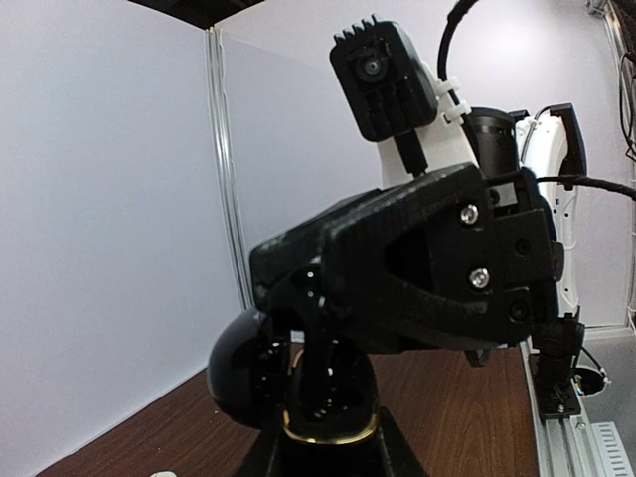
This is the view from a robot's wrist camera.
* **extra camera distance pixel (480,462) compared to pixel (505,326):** 249 mm
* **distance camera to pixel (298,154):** 816 mm
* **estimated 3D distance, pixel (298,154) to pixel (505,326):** 775 mm
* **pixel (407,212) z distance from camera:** 82 mm
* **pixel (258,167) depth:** 874 mm
